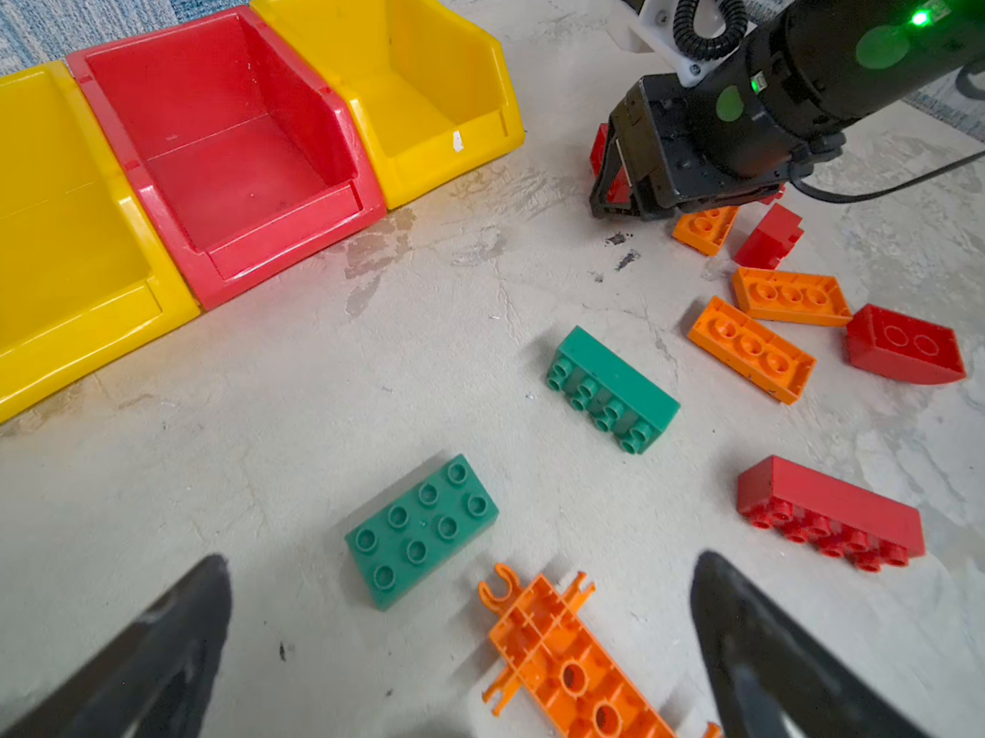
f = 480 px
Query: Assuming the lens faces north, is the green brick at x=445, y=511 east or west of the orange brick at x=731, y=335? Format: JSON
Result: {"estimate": "west"}
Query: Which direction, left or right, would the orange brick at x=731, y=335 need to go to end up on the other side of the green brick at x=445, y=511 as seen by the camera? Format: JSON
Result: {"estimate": "left"}
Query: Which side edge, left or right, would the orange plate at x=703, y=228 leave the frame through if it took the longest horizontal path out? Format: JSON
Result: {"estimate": "left"}
